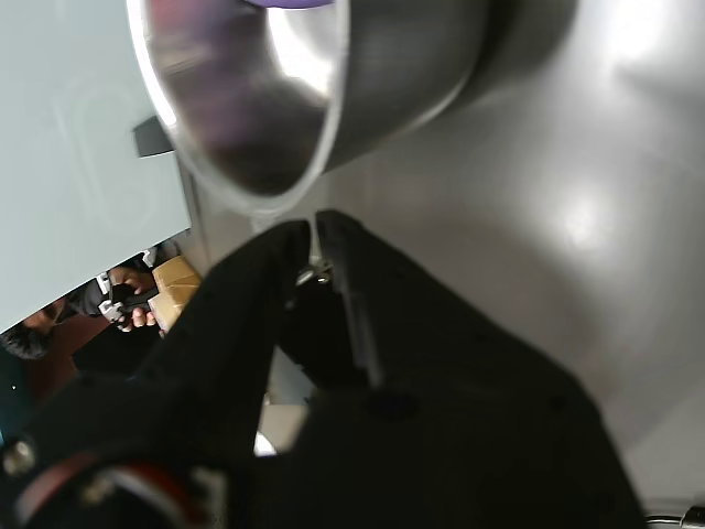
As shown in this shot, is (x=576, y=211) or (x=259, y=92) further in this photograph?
(x=259, y=92)

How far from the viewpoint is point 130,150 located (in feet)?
1.620

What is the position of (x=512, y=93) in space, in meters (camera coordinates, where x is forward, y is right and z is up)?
(0.197, 0.080, 0.081)

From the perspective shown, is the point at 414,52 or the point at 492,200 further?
the point at 492,200

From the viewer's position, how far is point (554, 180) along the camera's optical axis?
0.660 feet

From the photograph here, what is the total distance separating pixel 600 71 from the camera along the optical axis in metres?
0.156

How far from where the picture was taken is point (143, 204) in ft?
1.776

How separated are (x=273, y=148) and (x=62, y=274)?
1.314 ft

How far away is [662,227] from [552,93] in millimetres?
77

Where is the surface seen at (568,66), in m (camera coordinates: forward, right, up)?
(0.167, 0.097, 0.086)

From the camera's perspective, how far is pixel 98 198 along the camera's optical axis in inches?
19.52

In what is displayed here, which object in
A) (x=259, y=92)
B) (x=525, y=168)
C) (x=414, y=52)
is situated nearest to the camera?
(x=414, y=52)

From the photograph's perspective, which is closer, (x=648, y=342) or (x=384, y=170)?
(x=648, y=342)

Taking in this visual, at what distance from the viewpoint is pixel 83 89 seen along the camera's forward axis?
417mm

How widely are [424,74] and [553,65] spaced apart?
0.063 meters

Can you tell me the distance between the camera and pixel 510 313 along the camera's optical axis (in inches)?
10.28

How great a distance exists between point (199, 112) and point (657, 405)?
0.317 metres

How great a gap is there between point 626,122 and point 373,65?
11.0 cm

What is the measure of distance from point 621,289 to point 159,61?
0.298 m

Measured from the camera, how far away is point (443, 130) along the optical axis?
9.49 inches

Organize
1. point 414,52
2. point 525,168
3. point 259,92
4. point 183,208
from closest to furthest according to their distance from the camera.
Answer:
point 414,52
point 525,168
point 259,92
point 183,208

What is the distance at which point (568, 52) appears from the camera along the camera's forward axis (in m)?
0.164

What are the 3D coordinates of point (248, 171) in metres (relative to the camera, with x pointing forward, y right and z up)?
(0.249, -0.050, 0.052)
